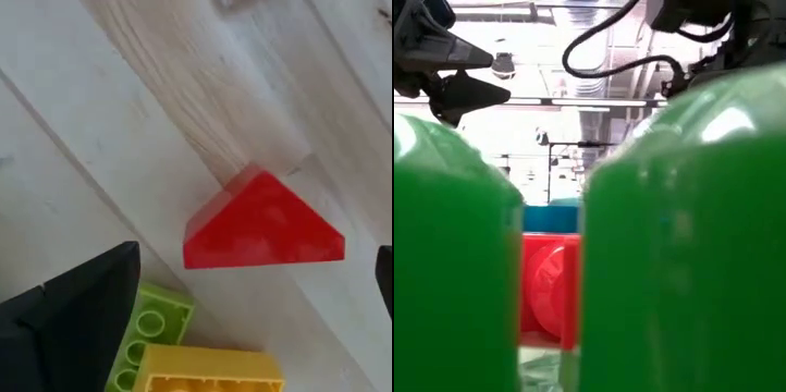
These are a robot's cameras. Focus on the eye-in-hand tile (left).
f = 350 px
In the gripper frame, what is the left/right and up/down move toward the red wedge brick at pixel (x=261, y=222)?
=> 0.3 centimeters right, 0.0 centimeters up.
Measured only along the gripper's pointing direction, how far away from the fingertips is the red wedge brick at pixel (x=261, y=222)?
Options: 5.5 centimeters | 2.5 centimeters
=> 2.5 centimeters
